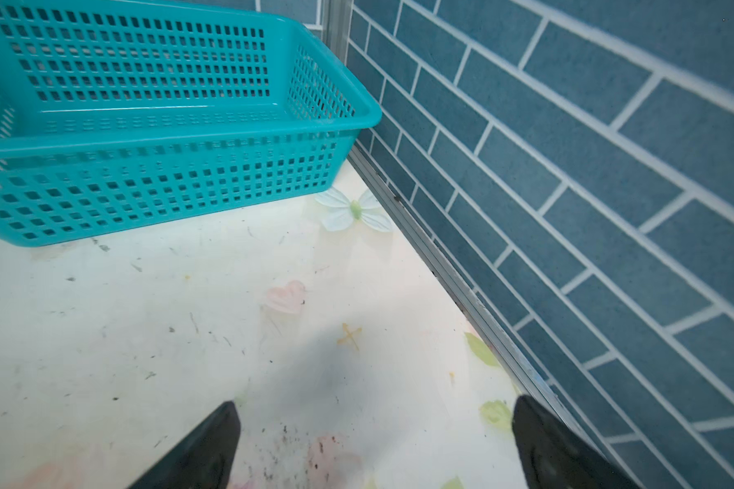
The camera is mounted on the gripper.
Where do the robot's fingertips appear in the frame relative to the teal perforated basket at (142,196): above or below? The robot's fingertips appear below the teal perforated basket at (142,196) in the frame.
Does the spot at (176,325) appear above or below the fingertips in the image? The spot at (176,325) appears above the fingertips in the image.
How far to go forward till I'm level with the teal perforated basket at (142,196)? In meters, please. 0.167 m more.
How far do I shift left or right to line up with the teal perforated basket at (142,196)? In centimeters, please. 18.8 cm to the left to line up with the teal perforated basket at (142,196).
